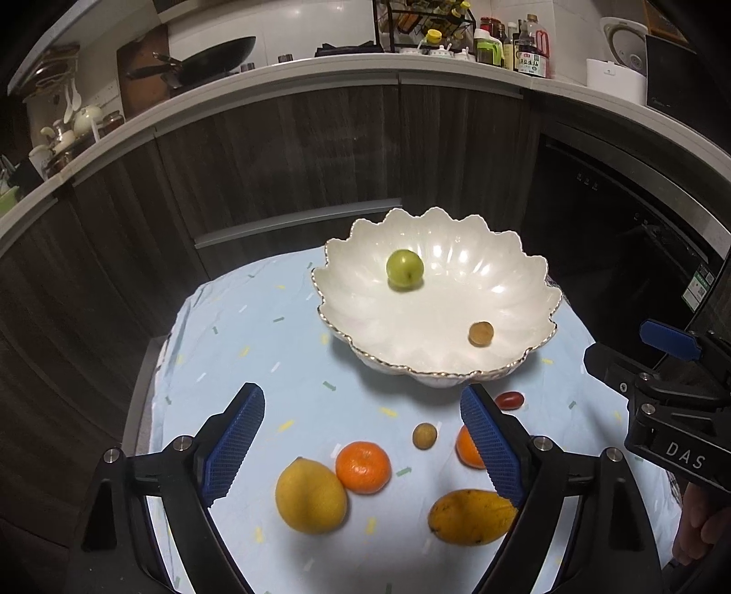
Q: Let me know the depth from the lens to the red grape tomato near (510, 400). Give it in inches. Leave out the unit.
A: 9.4
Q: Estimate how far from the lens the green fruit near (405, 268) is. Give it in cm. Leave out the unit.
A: 34.4
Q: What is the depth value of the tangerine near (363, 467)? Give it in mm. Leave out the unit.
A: 191
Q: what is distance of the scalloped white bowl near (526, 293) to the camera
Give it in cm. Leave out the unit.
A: 30.7
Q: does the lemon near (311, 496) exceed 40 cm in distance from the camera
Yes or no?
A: no
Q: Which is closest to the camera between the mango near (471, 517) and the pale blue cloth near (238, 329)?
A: mango
